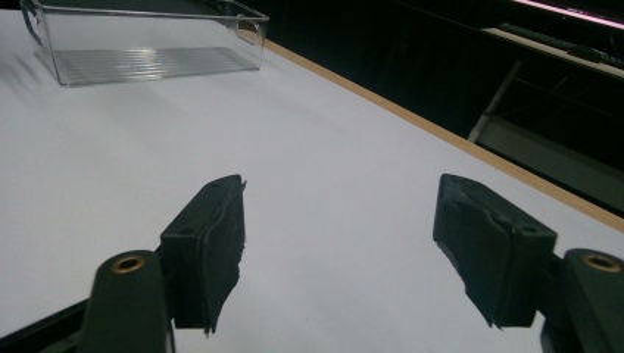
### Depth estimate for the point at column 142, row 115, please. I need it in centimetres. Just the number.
30.6

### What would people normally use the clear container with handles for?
It is normally used for storing and organizing small items.

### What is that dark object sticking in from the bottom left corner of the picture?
It is one of the gripper's fingers.

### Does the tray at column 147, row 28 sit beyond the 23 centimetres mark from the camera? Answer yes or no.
Yes

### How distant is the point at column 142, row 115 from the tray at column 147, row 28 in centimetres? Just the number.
10.7

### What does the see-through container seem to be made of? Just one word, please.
Plastic

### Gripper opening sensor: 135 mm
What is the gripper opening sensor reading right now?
135 mm

